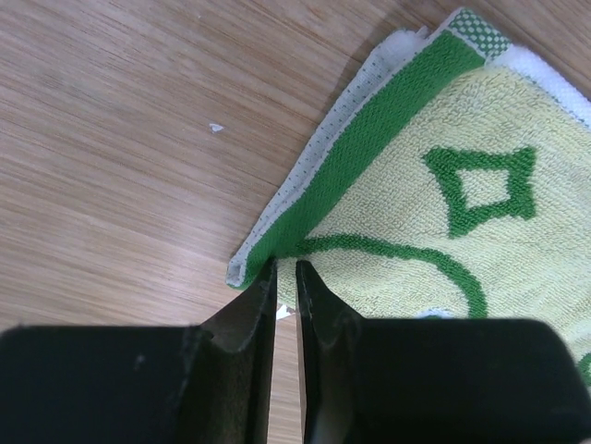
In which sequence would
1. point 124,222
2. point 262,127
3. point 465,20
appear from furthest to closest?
point 124,222 → point 262,127 → point 465,20

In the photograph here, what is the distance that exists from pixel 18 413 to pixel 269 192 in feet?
0.341

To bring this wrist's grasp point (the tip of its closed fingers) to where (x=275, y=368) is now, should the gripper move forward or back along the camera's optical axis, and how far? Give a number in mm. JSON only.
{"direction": "forward", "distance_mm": 62}

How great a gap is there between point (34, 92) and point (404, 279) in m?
0.140

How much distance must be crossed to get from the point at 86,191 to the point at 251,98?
0.069 m

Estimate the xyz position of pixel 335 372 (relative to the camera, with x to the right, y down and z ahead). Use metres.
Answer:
(0.005, 0.018, 0.045)

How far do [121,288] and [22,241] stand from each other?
42 millimetres

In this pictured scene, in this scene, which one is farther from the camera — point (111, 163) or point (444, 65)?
point (111, 163)

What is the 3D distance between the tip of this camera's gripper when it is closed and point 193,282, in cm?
4.4

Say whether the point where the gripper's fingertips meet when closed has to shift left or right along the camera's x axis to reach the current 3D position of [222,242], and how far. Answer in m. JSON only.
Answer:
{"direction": "left", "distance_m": 0.026}

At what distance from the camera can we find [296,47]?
0.320 ft

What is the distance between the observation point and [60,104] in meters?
0.107

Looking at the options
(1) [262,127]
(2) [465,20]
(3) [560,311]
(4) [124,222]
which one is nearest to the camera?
(2) [465,20]

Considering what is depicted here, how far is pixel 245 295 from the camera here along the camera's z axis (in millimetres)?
104

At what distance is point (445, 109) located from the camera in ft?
0.339

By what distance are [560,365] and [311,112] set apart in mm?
92

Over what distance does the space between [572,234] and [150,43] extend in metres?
0.154

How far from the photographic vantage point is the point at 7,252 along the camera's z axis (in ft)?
0.483

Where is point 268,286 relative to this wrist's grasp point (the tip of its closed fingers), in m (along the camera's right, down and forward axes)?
(-0.005, 0.001, -0.037)

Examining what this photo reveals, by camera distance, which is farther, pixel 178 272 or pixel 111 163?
pixel 178 272

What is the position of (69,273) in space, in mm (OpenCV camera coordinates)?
(-98, 21, 156)

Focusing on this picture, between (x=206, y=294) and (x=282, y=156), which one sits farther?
(x=206, y=294)

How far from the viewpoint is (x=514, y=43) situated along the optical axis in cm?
9.7

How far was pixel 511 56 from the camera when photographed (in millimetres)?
94

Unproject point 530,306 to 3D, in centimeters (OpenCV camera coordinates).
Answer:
(10.2, 3.6, 15.7)

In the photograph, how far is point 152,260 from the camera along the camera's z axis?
151mm

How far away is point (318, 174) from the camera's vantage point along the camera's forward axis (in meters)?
0.117
